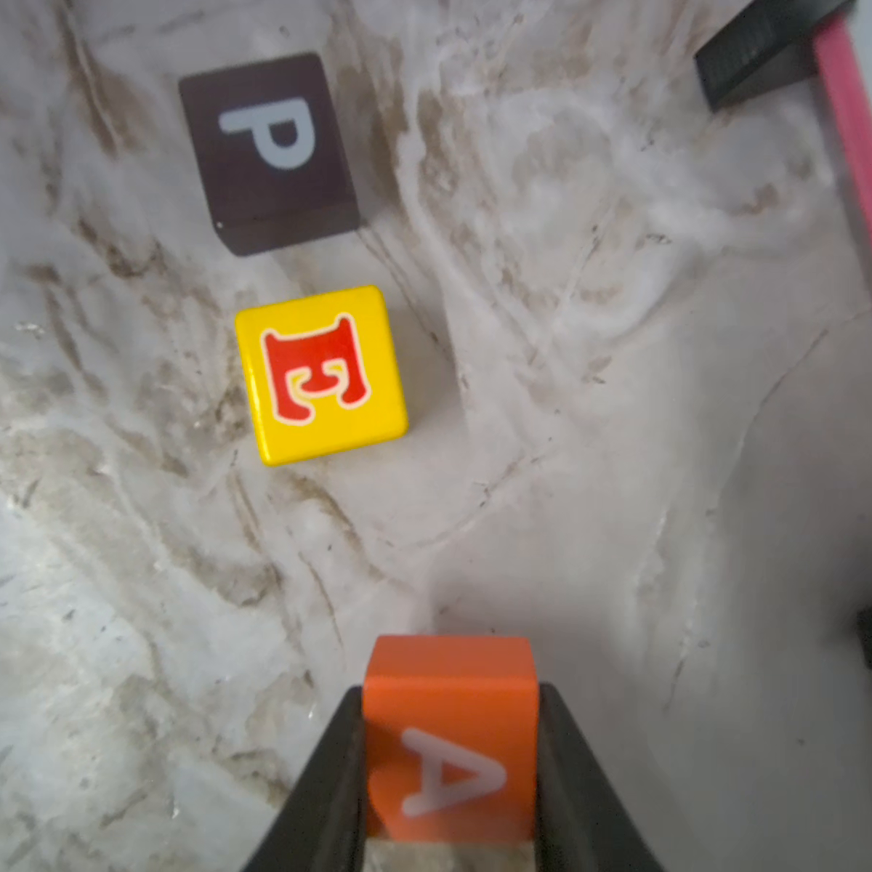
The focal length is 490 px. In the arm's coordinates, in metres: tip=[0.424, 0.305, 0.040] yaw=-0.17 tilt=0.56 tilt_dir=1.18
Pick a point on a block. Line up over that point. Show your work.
Block: at (260, 113)
Spot straight below the gripper: (455, 713)
Offset right in the image ≈ -0.040 m
Offset up in the image ≈ 0.111 m
Image right, in the arm's axes = (cos(yaw), sin(yaw)) = (cos(-0.17), sin(-0.17)) = (0.986, -0.169)
Image up, in the arm's axes = (-sin(yaw), cos(yaw)) = (0.169, 0.986)
Move = offset right * image right + offset up * image up = -0.040 * (0.986, -0.169) + 0.111 * (0.169, 0.986) = (-0.021, 0.116) m
New position = tip + move = (0.424, 0.305) + (-0.021, 0.116) = (0.403, 0.421) m
Distance to move = sqrt((-0.021)^2 + 0.116^2) = 0.118 m
Lined up to begin with (within 0.02 m)? 0.118 >= 0.02, so no
